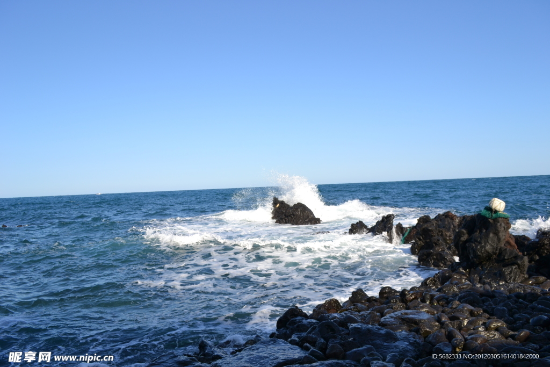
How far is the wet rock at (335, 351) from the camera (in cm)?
443.8
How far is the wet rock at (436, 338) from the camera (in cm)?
464.8
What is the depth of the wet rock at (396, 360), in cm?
420.7
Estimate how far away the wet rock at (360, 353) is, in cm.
435.5
